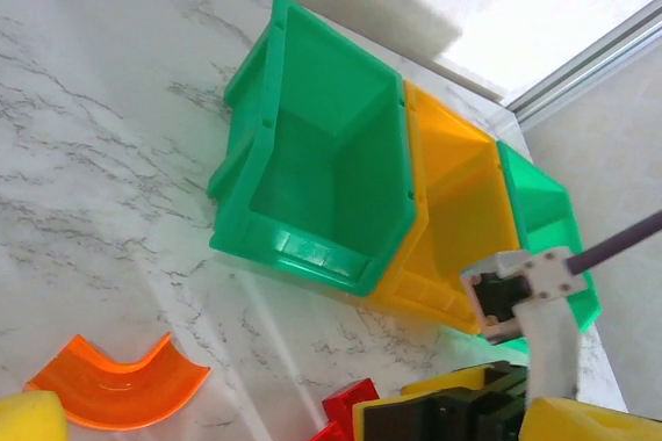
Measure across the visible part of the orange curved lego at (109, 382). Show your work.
Physical size ~ 8.2 cm
Edge pixels: (27, 383), (202, 381)
Size in pixels = sqrt((202 - 27)**2 + (383 - 381)**2) = 175 px
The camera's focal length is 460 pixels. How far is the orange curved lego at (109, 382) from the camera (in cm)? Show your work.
Depth = focal length * physical size / size in pixels = 460 * 8.2 / 175 = 21.6 cm
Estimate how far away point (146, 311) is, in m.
0.259
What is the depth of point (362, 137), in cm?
37.3
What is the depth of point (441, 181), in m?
0.448
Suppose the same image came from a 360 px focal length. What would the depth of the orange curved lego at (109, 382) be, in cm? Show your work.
Depth = focal length * physical size / size in pixels = 360 * 8.2 / 175 = 16.9 cm
